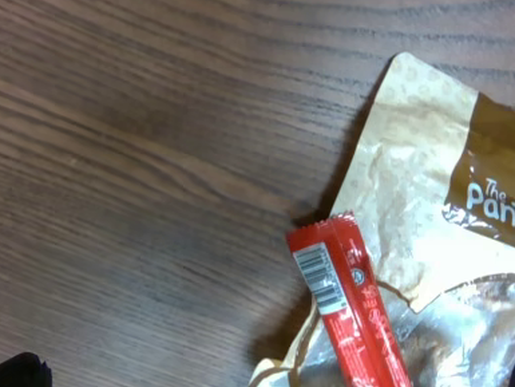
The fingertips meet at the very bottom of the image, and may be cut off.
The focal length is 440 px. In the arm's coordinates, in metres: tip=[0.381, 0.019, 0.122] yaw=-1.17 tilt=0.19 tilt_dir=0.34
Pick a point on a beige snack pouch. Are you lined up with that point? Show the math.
Beige snack pouch: at (504, 214)
Where the gripper would land: (265, 223)
Offset right in the picture: about 0.107 m
Offset up in the picture: about 0.011 m
Picture right, in the arm's axes = (cos(yaw), sin(yaw)) = (cos(-1.17), sin(-1.17)) = (0.390, -0.921)
Picture up, in the arm's axes = (-sin(yaw), cos(yaw)) = (0.921, 0.390)
Move = offset right * picture right + offset up * picture up = 0.107 * (0.390, -0.921) + 0.011 * (0.921, 0.390) = (0.052, -0.094) m
New position = tip + move = (0.381, 0.019) + (0.052, -0.094) = (0.433, -0.075) m
Distance to move = sqrt(0.052^2 + (-0.094)^2) = 0.107 m
Lined up (within 0.02 m)? 0.107 >= 0.02, so no
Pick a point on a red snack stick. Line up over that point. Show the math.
Red snack stick: at (327, 244)
Where the gripper would land: (265, 223)
Offset right in the picture: about 0.029 m
Offset up in the picture: about -0.004 m
Picture right, in the arm's axes = (cos(yaw), sin(yaw)) = (cos(-1.17), sin(-1.17)) = (0.390, -0.921)
Picture up, in the arm's axes = (-sin(yaw), cos(yaw)) = (0.921, 0.390)
Move = offset right * picture right + offset up * picture up = 0.029 * (0.390, -0.921) + (-0.004) * (0.921, 0.390) = (0.008, -0.028) m
New position = tip + move = (0.381, 0.019) + (0.008, -0.028) = (0.389, -0.009) m
Distance to move = sqrt(0.008^2 + (-0.028)^2) = 0.029 m
Lined up before the move (within 0.02 m)? 0.029 >= 0.02, so no
